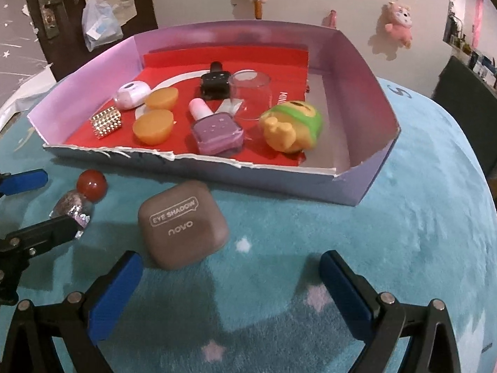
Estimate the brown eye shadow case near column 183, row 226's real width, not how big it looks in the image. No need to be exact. Approximately 46 millimeters.
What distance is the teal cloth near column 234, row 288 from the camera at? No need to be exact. Approximately 108 millimeters.
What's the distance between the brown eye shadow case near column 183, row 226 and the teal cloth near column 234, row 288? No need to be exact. Approximately 44 millimeters.
